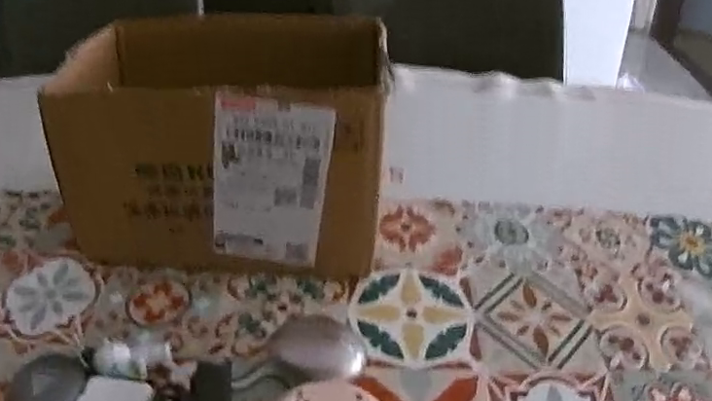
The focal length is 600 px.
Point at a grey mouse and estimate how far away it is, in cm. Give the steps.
Location: (314, 346)
Edges: (267, 351), (363, 344)
Apparent span = √((363 − 267)² + (351 − 344)²) = 96 px
Physical span ≈ 6.0 cm
Depth = focal length × physical span / apparent span = 600 × 6.0 / 96 = 37.5 cm
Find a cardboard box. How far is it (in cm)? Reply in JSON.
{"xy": [217, 139], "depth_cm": 37.3}
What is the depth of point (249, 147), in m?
0.38
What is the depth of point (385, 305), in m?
0.43
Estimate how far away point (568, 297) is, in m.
0.43
